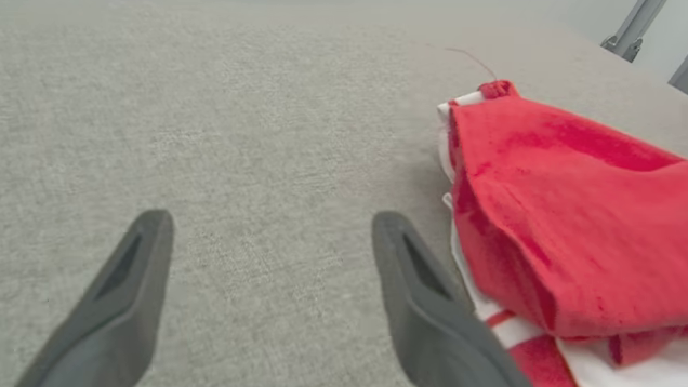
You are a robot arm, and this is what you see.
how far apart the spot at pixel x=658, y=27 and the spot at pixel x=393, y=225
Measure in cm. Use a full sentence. The Euclidean distance from the spot at pixel x=658, y=27 to the spot at pixel x=393, y=225 measures 146.8 cm.
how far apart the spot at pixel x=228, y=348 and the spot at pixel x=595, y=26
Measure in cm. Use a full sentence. The Euclidean distance from the spot at pixel x=228, y=348 to the spot at pixel x=595, y=26 measures 134.4 cm.
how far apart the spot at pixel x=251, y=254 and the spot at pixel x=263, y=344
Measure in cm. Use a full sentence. The Euclidean distance from the spot at pixel x=251, y=254 to the spot at pixel x=263, y=344 measures 3.5 cm.
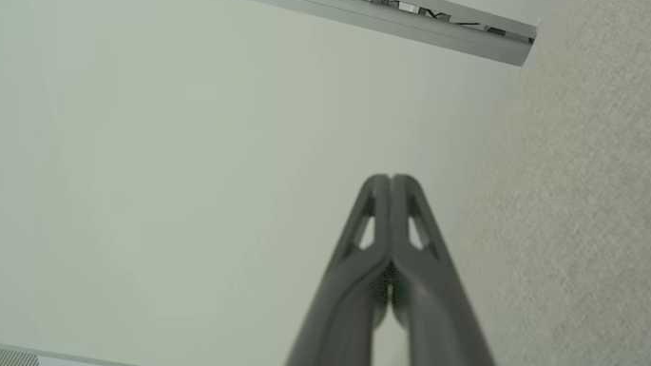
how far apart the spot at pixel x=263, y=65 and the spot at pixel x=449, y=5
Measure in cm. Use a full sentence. The Euclidean distance from the spot at pixel x=263, y=65 to the spot at pixel x=449, y=5 measures 28.8 cm.
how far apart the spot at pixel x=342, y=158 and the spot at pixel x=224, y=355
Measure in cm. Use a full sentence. The Euclidean distance from the spot at pixel x=342, y=158 to the spot at pixel x=224, y=355 measures 64.3 cm.
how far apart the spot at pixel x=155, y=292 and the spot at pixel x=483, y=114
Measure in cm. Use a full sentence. The Euclidean distance from the spot at pixel x=155, y=292 to the spot at pixel x=483, y=114 measures 76.9 cm.
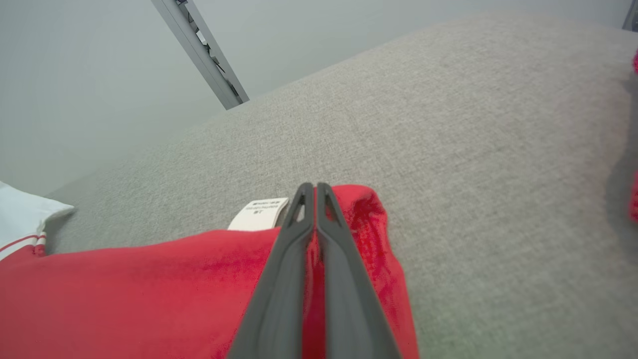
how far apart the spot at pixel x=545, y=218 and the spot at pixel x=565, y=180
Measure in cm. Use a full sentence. The Euclidean distance from the spot at pixel x=545, y=218 to the spot at pixel x=565, y=180 measures 2.4 cm.
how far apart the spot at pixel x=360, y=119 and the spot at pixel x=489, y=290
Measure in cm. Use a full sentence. The Euclidean distance from the spot at pixel x=360, y=119 to the spot at pixel x=489, y=290 measures 12.8 cm.
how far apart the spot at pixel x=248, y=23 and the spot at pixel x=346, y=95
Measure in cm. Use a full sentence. The Euclidean distance from the spot at pixel x=248, y=23 to the spot at pixel x=346, y=95 measures 40.9 cm.
